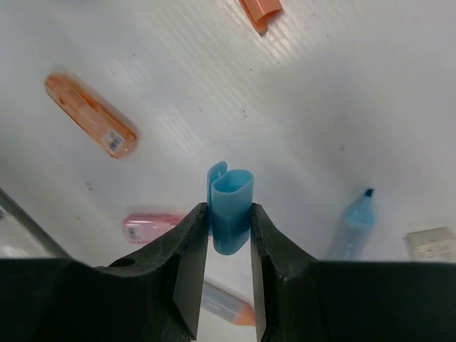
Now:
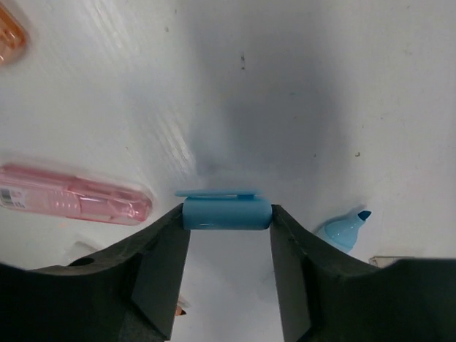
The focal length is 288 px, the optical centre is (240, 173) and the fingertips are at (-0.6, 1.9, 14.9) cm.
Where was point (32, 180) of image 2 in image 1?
[144, 219]
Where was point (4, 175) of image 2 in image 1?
[129, 219]
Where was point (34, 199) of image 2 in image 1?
[147, 231]
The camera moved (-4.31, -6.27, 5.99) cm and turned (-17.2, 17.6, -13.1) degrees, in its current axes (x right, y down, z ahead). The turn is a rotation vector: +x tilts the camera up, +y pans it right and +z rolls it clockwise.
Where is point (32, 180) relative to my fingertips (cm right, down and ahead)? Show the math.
In image 1: (144, 219)
Lens distortion: small
With the camera's turn undone = (144, 219) rotated by (17.2, -17.6, 13.1) degrees = (30, 93)
Parallax in y = 93 - 180 = -87 px
Pixels from centre = 93 - 173 = -80 px
Depth = (focal length * move down - pixels from centre * move ahead) / parallax = (288 * (-6.27) - (-80) * 5.99) / (-87) = (-1805.76 - (-479.2)) / (-87) = -1326.56 / (-87) = 15.2 cm
Right of the camera ~ -11.1 cm
Down from the camera ~ 0.4 cm
From the fingertips = (right, down, depth) - fingertips = (-11.1, 0.4, 15.2) - (-0.6, 1.9, 14.9) = (-10.5, -1.5, 0.3) cm
If I closed now, would that point be between the fingertips? no
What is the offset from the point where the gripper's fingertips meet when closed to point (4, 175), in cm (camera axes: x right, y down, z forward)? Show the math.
In image 1: (129, 219)
Lens distortion: small
With the camera's turn undone = (129, 219) rotated by (17.2, -17.6, 13.1) degrees = (9, 88)
Parallax in y = 88 - 175 = -87 px
Pixels from centre = 88 - 173 = -85 px
Depth = (focal length * move down - pixels from centre * move ahead) / parallax = (288 * (-6.27) - (-85) * 5.99) / (-87) = (-1805.76 - (-509.15)) / (-87) = -1296.61 / (-87) = 14.9 cm
Right of the camera ~ -12.4 cm
Down from the camera ~ 0.1 cm
From the fingertips = (right, down, depth) - fingertips = (-12.4, 0.1, 14.9) - (-0.6, 1.9, 14.9) = (-11.8, -1.8, 0.0) cm
If I closed now, would that point be between the fingertips? no
